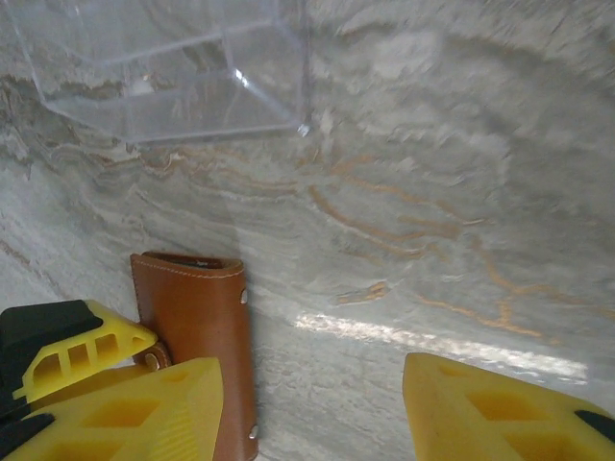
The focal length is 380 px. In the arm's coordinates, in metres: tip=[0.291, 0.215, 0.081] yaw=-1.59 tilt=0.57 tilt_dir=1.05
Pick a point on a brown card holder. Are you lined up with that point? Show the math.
Brown card holder: pixel (190, 297)
Going straight down, the gripper lands at: (393, 292)
Gap right in the picture ≈ -0.089 m
Gap up in the picture ≈ -0.009 m
Picture right, in the arm's axes = (cos(yaw), sin(yaw)) = (cos(-1.59), sin(-1.59)) = (-0.019, -1.000)
Picture up, in the arm's axes = (-sin(yaw), cos(yaw)) = (1.000, -0.019)
Move = gap right * picture right + gap up * picture up = -0.089 * (-0.019, -1.000) + (-0.009) * (1.000, -0.019) = (-0.007, 0.089) m
Goal = tip + move = (0.291, 0.215) + (-0.007, 0.089) = (0.284, 0.304) m
Distance to move = sqrt((-0.007)^2 + 0.089^2) = 0.089 m
Lined up (within 0.02 m)? 0.089 >= 0.02, so no
